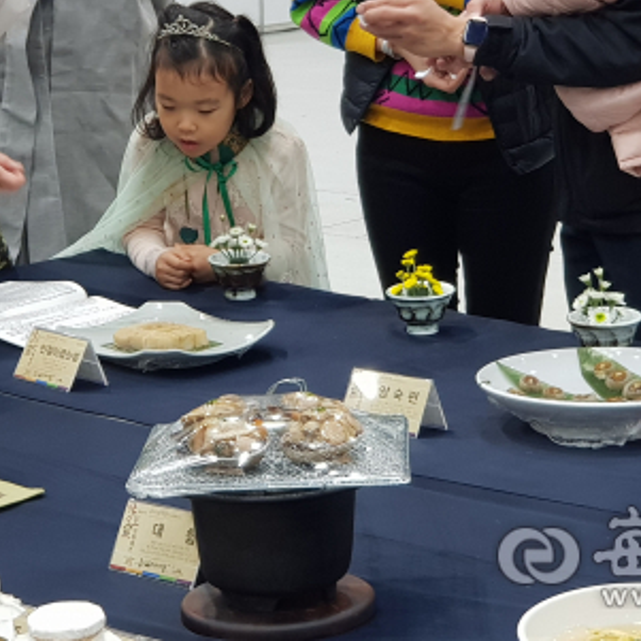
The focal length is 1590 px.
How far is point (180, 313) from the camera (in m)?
2.000
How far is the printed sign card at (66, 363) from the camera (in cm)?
190.7
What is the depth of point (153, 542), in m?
1.344
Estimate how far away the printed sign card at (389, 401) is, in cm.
169.2
